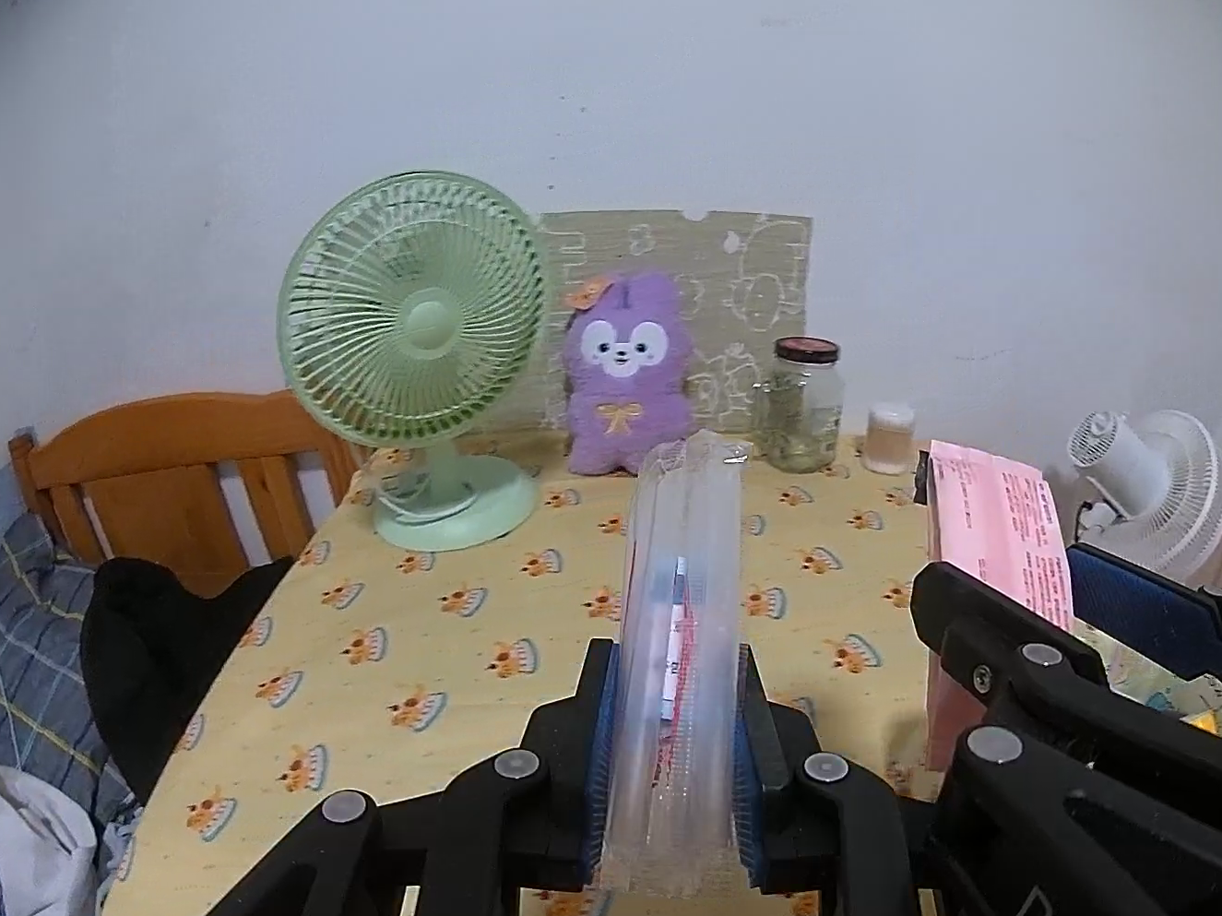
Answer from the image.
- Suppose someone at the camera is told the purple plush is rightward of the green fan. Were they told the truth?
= yes
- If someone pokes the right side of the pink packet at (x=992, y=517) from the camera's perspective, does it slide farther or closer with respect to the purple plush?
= closer
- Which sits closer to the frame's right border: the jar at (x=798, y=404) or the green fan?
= the jar
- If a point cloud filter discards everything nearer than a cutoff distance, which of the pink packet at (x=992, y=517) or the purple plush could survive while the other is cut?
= the purple plush
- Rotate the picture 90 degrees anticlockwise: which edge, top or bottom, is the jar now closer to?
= top
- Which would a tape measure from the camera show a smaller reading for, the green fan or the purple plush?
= the green fan
